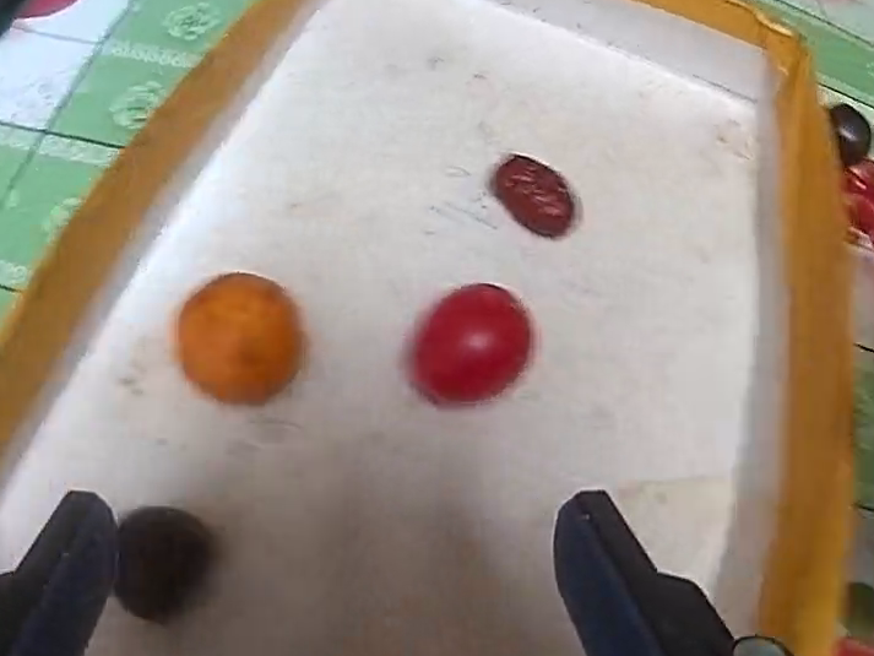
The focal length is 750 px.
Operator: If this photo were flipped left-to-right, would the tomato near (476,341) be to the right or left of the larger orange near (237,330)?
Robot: left
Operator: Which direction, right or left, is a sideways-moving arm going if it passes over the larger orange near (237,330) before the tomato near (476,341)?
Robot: right
